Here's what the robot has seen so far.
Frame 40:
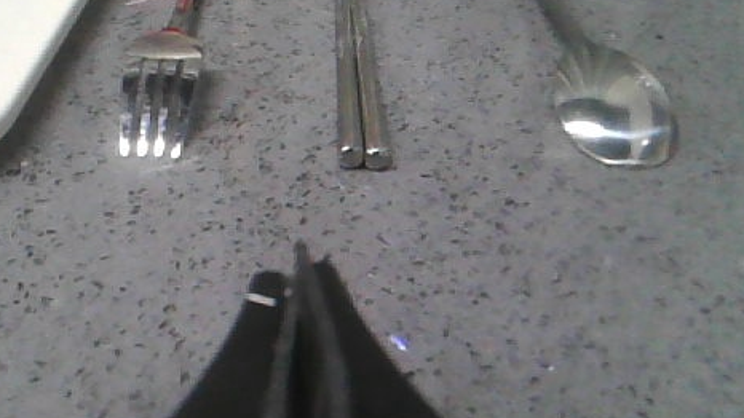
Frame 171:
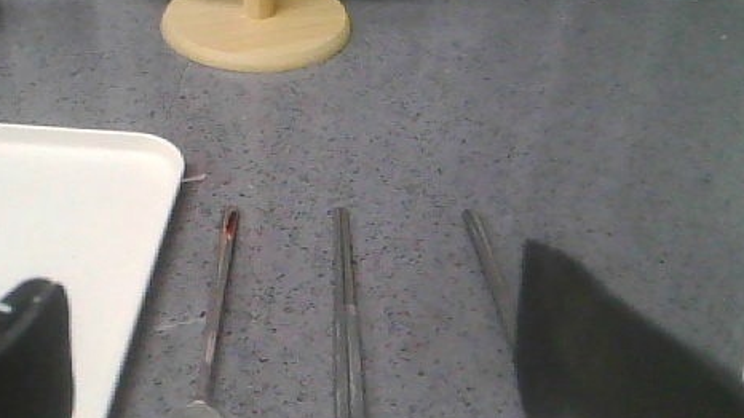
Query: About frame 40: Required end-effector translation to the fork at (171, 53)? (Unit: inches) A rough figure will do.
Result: Travel 2 inches left, 0 inches up and 5 inches forward.
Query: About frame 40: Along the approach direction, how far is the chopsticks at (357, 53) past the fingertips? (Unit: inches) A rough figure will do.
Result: About 6 inches along the axis.
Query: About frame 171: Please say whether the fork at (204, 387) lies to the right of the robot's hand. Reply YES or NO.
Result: NO
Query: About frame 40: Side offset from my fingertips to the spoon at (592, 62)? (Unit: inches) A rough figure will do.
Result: Maybe 4 inches right.
